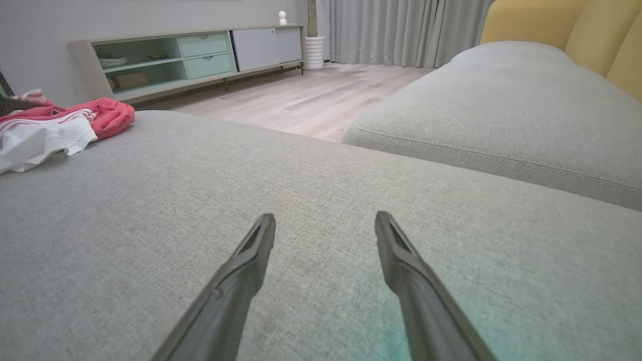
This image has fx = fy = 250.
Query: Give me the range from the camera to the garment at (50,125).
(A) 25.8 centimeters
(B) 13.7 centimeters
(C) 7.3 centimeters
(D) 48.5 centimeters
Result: (A)
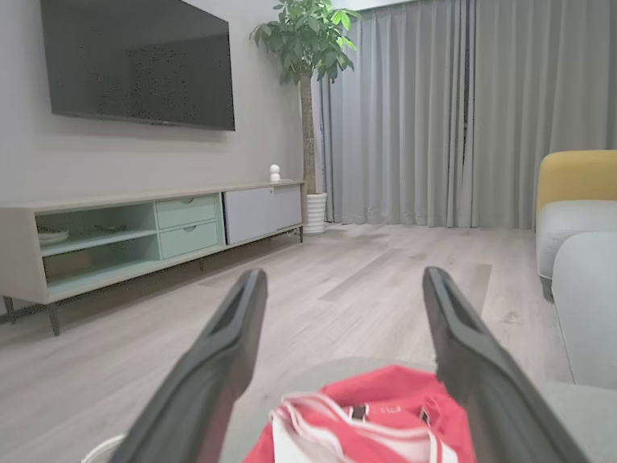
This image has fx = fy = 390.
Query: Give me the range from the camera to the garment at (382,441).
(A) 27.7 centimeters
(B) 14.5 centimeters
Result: (A)
